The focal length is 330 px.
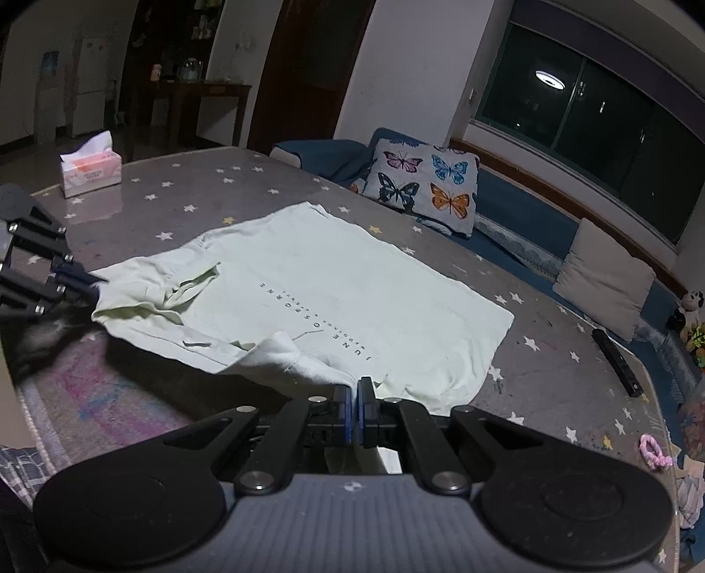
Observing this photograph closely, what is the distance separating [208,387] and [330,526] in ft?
0.722

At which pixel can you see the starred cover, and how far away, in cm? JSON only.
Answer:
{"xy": [211, 184], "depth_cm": 54.4}

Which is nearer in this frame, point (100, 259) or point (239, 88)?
point (100, 259)

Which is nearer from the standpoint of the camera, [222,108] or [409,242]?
[409,242]

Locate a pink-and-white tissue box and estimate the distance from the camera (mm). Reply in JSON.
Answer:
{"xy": [90, 170], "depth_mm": 399}

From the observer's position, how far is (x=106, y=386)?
0.199m

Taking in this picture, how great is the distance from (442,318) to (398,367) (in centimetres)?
11.7

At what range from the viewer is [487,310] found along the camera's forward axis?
1.423ft

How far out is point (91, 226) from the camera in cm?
34.8

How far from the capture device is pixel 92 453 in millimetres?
155

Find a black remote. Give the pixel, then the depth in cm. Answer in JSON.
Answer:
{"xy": [616, 362], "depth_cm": 43.5}

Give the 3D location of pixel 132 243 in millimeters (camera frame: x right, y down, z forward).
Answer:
(-281, -80, 346)

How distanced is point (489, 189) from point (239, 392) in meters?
1.830

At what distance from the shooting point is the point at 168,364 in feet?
0.781

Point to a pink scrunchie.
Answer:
[656,449]

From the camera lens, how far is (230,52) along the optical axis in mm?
2153

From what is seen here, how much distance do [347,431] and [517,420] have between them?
0.898ft

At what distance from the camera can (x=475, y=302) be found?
446 millimetres

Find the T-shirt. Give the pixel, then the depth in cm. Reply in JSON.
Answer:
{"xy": [352, 282], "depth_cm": 40.9}

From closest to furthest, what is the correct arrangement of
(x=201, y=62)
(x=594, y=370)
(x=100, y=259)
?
(x=100, y=259) < (x=594, y=370) < (x=201, y=62)

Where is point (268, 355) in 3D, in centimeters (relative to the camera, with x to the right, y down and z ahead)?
(-4.4, 2.6, 16.6)

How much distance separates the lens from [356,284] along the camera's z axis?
1.339 feet
